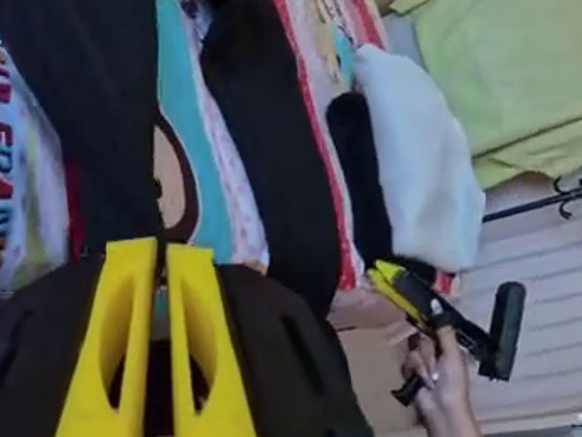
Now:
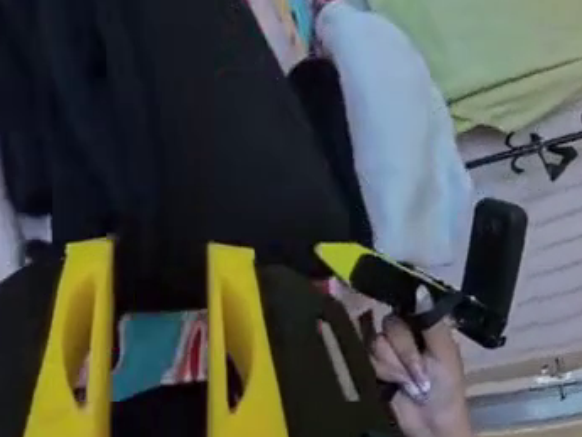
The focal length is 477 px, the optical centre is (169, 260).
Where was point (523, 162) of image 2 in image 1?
[571, 207]
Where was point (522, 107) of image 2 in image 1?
[568, 152]
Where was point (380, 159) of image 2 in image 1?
[401, 172]
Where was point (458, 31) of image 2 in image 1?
[505, 79]
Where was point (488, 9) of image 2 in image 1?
[534, 57]
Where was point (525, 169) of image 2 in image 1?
[573, 213]
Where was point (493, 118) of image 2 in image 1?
[541, 164]
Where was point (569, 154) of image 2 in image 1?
out of view
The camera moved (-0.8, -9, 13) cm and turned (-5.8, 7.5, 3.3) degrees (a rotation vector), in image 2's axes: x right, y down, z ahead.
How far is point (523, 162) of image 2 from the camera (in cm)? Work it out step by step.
In image 1: (571, 207)
Lens distortion: too large to triangulate
Estimated depth: about 166.1 cm
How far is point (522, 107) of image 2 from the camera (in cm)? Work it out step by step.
In image 1: (568, 152)
Lens distortion: too large to triangulate
Estimated depth: about 153.8 cm
